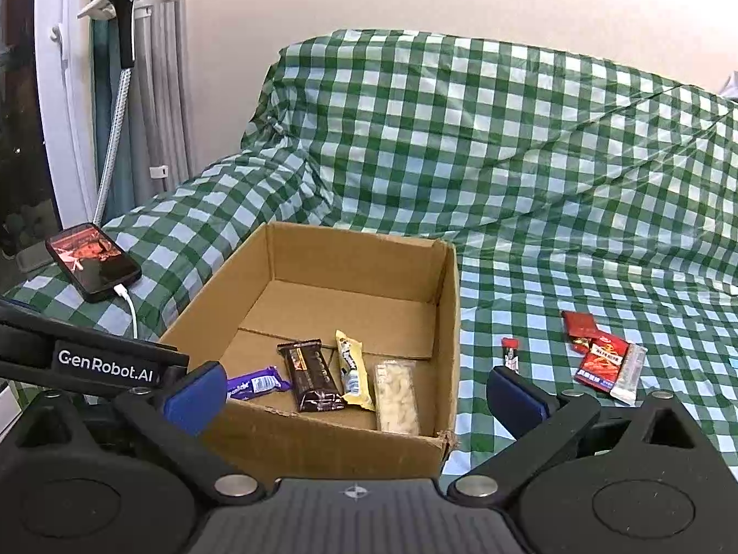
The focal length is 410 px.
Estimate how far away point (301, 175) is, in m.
0.803
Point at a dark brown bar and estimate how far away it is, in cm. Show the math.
Position in the image: (313, 374)
Endpoints: (292, 382), (329, 370)
Apparent span = sqrt((329 - 292)^2 + (382 - 370)^2) = 39 px
Actual span ≈ 4.4 cm
Distance = focal length * actual span / apparent span = 410 * 4.4 / 39 = 46.3 cm
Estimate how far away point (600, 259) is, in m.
0.737
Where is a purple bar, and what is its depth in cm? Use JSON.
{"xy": [257, 384], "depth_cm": 42.1}
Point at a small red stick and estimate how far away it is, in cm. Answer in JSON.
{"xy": [509, 352], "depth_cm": 54.8}
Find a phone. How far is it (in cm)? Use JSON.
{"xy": [92, 260], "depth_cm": 39.8}
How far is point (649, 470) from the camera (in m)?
0.051
